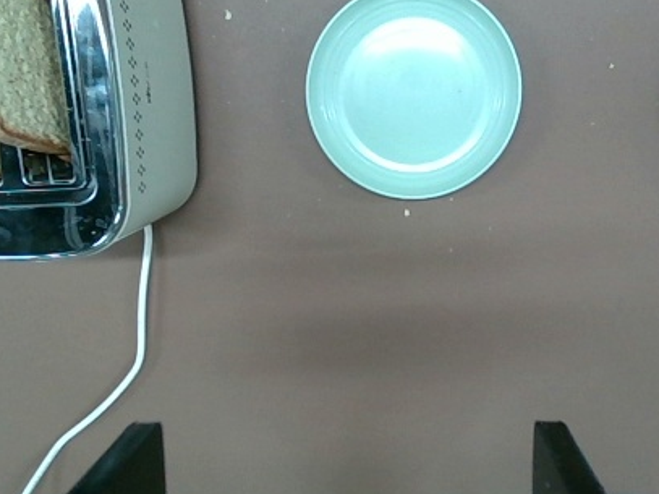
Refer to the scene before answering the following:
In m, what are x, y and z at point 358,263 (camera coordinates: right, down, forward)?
(0.031, 0.015, 0.634)

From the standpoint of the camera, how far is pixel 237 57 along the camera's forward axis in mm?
596

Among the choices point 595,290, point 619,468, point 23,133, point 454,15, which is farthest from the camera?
point 619,468

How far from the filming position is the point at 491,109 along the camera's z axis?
56.8cm

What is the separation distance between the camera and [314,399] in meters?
0.677

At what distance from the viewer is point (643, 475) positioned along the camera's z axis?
0.657 m

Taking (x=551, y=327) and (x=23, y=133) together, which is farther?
(x=551, y=327)

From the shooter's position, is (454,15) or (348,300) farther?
(348,300)

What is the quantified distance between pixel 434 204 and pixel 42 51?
35.8 cm

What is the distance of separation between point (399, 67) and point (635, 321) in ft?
1.146

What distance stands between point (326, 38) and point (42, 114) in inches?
9.75

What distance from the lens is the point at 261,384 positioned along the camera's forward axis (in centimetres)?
67.9

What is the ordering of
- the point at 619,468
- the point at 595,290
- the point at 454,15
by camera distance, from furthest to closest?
1. the point at 619,468
2. the point at 595,290
3. the point at 454,15

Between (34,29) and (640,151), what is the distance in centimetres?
52.0

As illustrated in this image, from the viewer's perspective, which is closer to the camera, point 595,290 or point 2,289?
point 595,290

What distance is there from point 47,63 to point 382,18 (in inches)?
11.12

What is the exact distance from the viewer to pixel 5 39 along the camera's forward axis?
412 mm

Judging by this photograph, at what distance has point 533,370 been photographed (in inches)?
25.25

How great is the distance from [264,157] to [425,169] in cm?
15.7

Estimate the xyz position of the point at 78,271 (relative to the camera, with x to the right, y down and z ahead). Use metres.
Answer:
(-0.254, 0.023, 0.669)

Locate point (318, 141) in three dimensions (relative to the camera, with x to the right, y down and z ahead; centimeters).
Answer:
(-1.0, -10.3, 60.8)

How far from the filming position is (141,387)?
0.695 meters

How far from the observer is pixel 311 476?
0.700m
